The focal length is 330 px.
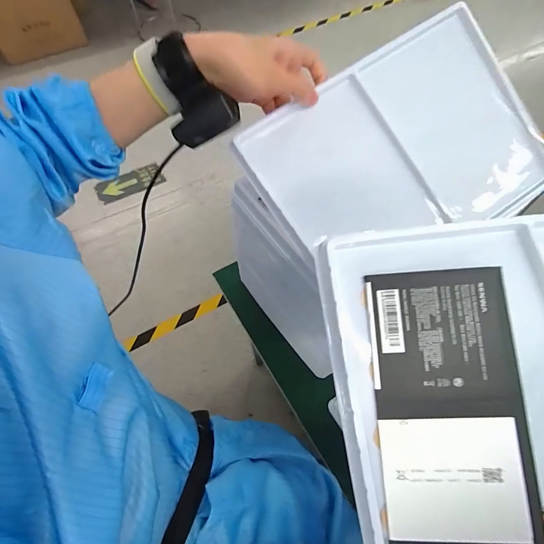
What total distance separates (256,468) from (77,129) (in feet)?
1.286

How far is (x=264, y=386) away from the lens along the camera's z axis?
97.2 centimetres

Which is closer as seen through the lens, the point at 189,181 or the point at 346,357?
the point at 346,357

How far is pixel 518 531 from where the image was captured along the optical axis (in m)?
0.184

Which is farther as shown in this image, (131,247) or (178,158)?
(178,158)

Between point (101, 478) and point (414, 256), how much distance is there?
0.254m

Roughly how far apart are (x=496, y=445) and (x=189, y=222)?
1.292 metres

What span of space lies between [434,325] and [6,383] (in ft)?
0.861

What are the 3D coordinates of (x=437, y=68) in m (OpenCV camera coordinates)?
(0.216, -0.264, 0.436)

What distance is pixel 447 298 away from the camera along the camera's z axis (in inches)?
8.51

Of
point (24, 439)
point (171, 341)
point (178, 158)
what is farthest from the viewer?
point (178, 158)

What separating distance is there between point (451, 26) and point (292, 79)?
217 mm

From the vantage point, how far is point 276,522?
0.323 metres

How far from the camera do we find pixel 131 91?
0.345 m

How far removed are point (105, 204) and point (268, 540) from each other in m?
1.404

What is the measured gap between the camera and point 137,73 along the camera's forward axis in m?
0.328

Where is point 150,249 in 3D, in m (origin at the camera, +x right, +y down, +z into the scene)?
(-0.470, -0.085, 1.280)

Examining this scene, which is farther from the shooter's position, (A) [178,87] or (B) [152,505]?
(A) [178,87]

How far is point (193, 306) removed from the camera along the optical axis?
3.791ft

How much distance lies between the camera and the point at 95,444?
200 millimetres

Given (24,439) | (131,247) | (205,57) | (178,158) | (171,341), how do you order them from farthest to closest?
(178,158), (131,247), (171,341), (205,57), (24,439)

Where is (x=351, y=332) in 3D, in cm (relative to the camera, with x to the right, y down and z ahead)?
(5.3, 4.1, 21.6)

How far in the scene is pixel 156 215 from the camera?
1.379 m
